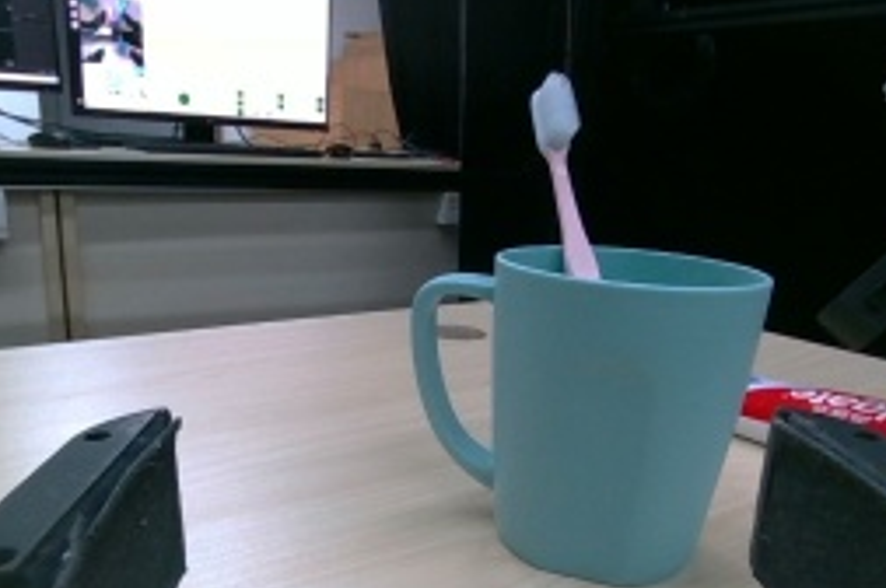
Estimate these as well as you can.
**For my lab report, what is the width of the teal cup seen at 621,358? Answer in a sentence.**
The true width of the teal cup seen at 621,358 is 111 millimetres.

